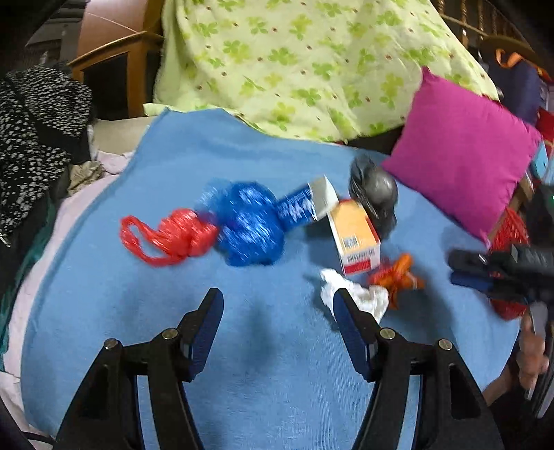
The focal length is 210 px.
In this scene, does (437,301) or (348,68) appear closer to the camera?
(437,301)

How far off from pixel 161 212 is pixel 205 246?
12.2 centimetres

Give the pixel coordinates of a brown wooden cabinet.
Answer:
(114, 69)

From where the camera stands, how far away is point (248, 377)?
0.15 metres

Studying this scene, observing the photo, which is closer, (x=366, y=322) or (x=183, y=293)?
(x=366, y=322)

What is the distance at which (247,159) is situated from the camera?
0.46 metres

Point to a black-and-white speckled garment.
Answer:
(31, 138)

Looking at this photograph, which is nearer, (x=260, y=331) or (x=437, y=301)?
(x=260, y=331)

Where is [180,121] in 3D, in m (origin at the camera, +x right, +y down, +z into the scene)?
(-0.264, -0.319, 0.478)

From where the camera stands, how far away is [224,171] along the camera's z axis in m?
0.41

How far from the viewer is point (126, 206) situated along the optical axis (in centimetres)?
29.2

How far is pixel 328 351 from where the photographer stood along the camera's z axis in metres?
0.17

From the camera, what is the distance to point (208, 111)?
51.1cm

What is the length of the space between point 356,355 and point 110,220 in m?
0.36

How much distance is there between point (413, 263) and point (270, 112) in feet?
2.31

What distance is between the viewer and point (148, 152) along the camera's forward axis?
0.42 m

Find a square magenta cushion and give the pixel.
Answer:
(463, 162)

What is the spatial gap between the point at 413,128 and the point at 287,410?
2.061ft

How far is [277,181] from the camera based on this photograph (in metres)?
0.39

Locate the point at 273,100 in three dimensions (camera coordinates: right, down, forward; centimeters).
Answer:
(-1.1, -53.5, 70.5)

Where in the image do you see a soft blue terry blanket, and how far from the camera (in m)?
[270,346], 0.175 m
